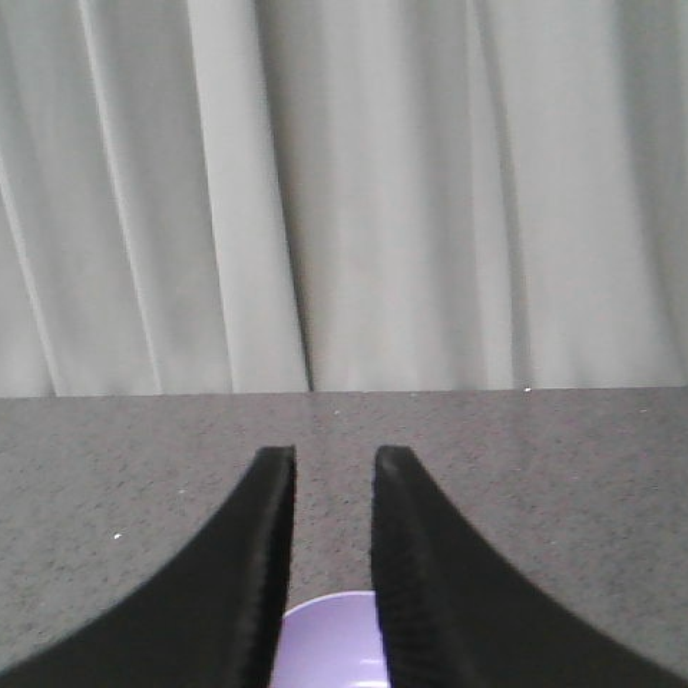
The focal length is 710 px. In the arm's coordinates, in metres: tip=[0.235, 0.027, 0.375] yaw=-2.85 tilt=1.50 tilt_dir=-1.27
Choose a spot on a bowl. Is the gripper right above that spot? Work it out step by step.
Bowl: at (334, 647)
Going straight down, the gripper lands: below the picture
Offset right in the picture ~ -0.024 m
Offset up in the picture ~ 0.216 m
Picture right, in the arm's axes = (cos(yaw), sin(yaw)) = (cos(-2.85), sin(-2.85)) = (-0.958, -0.287)
Picture up, in the arm's axes = (-sin(yaw), cos(yaw)) = (0.287, -0.958)
Move = offset right * picture right + offset up * picture up = -0.024 * (-0.958, -0.287) + 0.216 * (0.287, -0.958) = (0.085, -0.200) m
Goal = tip + move = (0.235, 0.027) + (0.085, -0.200) = (0.320, -0.173) m
Distance to move = sqrt(0.085**2 + (-0.200)**2) = 0.217 m
Lined up (within 0.02 m)? 0.217 >= 0.02, so no
